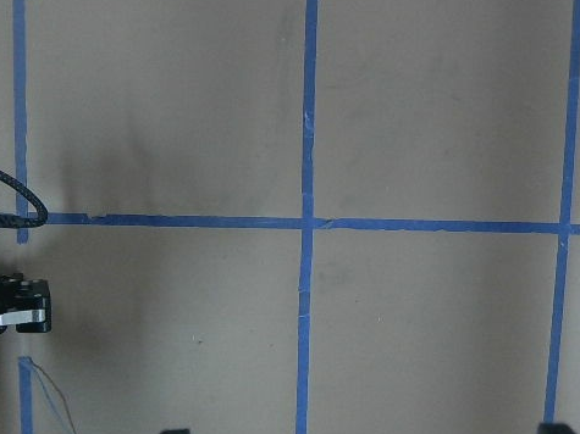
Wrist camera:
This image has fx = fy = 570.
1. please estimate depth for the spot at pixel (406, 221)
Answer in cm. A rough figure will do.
51 cm
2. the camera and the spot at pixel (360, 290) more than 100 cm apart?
Nope
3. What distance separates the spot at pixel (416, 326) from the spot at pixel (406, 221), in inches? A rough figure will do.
4 in
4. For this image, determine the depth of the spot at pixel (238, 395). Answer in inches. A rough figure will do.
20 in
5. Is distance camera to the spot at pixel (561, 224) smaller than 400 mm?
Nope
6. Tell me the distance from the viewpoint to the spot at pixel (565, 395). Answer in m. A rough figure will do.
0.53 m
